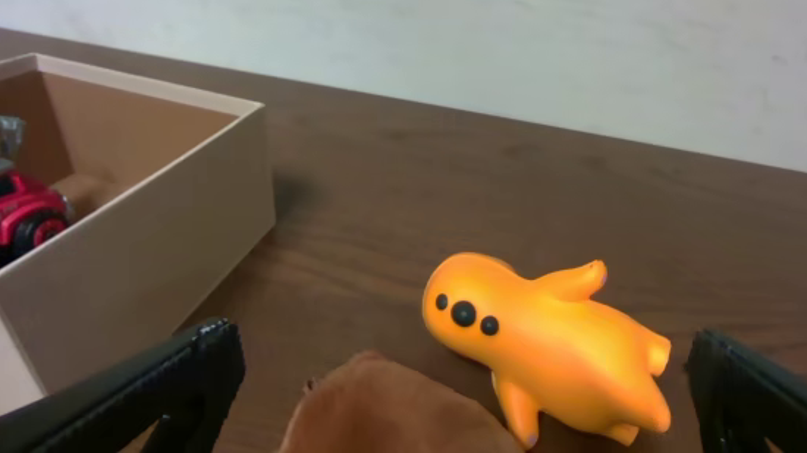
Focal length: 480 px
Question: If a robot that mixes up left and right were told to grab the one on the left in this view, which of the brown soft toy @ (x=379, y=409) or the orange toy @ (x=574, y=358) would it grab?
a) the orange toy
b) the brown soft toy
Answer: a

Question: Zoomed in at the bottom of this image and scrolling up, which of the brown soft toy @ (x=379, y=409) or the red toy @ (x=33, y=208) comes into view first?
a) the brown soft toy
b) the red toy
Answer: a

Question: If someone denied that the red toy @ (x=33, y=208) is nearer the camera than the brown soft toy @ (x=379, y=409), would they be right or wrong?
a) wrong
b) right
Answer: b

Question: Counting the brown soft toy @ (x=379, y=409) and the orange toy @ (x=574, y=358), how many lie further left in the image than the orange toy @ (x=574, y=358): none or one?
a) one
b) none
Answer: a

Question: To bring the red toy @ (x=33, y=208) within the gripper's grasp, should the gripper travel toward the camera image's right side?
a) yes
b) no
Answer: b

